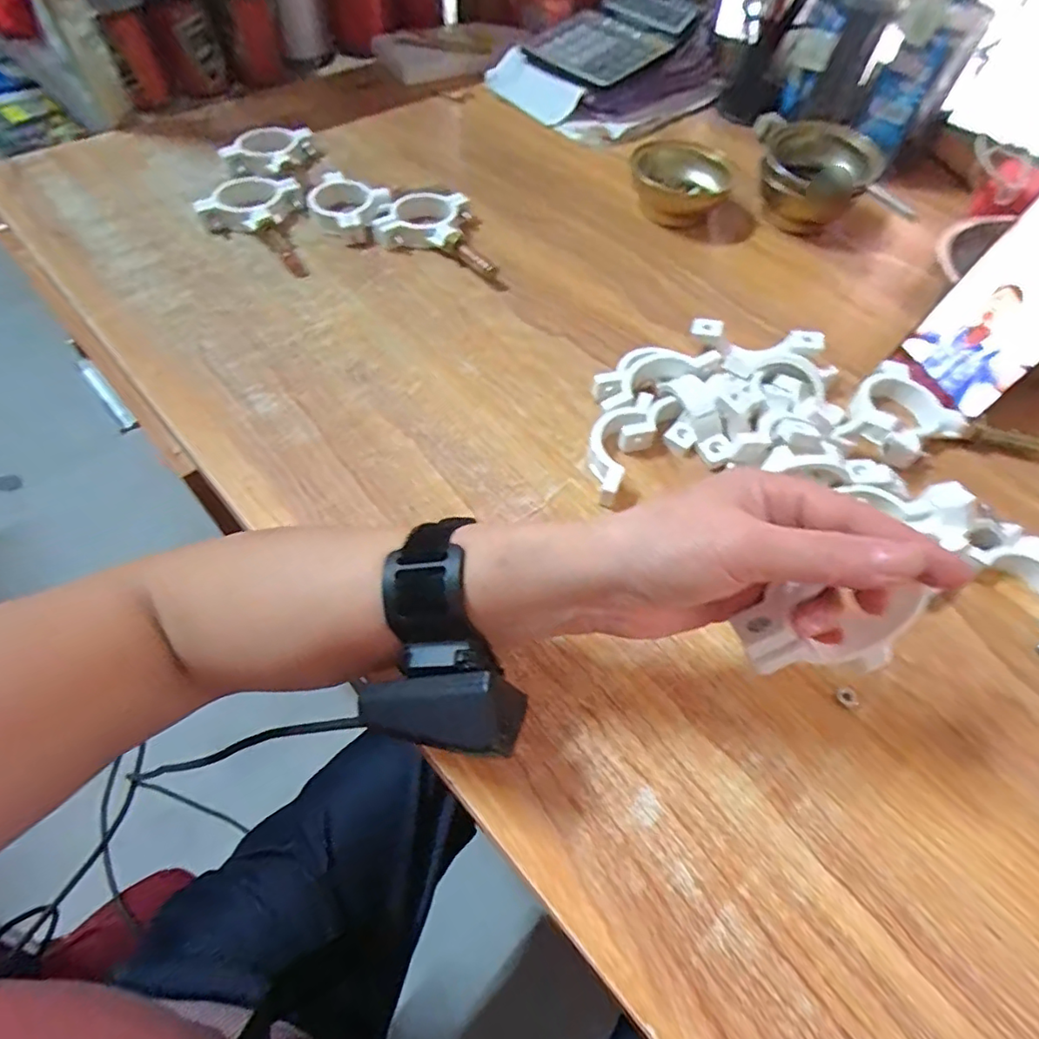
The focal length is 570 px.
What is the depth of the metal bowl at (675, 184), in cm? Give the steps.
Opposite edges: (633, 183), (732, 183)
Actual size ≈ 9.5 cm
Apparent size = 732 - 633 = 99 px
Depth = focal length * actual size / apparent size = 570 * 9.5 / 99 = 54.7 cm
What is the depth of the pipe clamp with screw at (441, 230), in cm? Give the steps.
Opposite edges: (371, 231), (498, 269)
Actual size ≈ 11.2 cm
Apparent size = sqrt((498 - 371)^2 + (269 - 231)^2) = 133 px
Depth = focal length * actual size / apparent size = 570 * 11.2 / 133 = 48.0 cm
